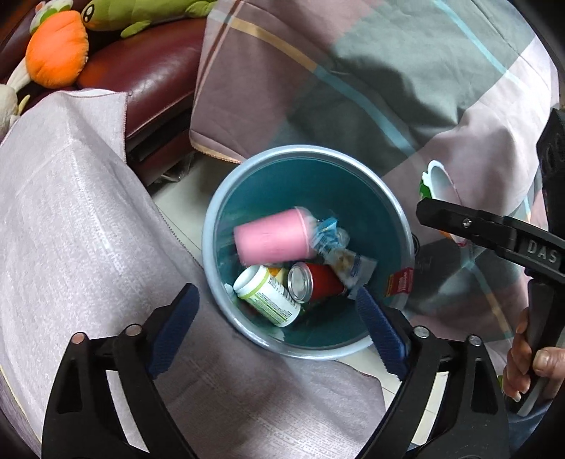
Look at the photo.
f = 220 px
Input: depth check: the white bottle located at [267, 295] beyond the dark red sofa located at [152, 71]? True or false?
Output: False
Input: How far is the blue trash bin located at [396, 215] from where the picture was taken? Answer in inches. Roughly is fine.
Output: 9 in
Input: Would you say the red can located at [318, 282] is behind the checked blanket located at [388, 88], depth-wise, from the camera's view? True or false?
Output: True
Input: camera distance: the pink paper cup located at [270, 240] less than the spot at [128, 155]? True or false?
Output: True
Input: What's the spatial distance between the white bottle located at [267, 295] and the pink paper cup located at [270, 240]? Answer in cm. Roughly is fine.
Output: 7 cm
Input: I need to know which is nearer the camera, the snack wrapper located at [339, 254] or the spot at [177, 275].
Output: The spot at [177, 275]
